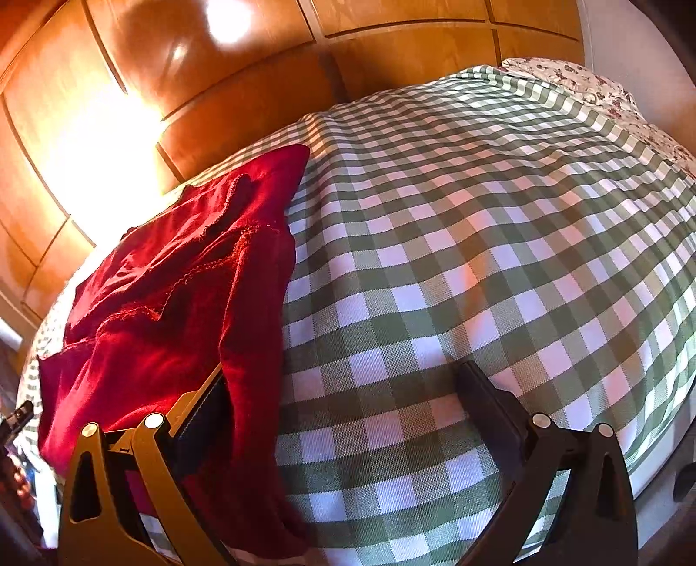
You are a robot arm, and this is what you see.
<question>Tell me if the spot at pixel x=419, y=88 is farther away than the spot at pixel x=332, y=141. True or false?</question>
<answer>true</answer>
<question>For this image, is the camera closer to the spot at pixel x=132, y=261 or not, when compared with the spot at pixel x=534, y=189? True or false?</question>
<answer>false</answer>
<question>Which has the larger depth value, the spot at pixel x=426, y=297 or the spot at pixel x=359, y=153?</question>
<answer>the spot at pixel x=359, y=153</answer>
<question>Quick one: depth of the spot at pixel x=368, y=143?</question>
<answer>26.1 cm</answer>
<question>Find the real distance, not the image one, between the spot at pixel x=419, y=88 and the spot at pixel x=426, y=297.</question>
<answer>41.1 cm</answer>
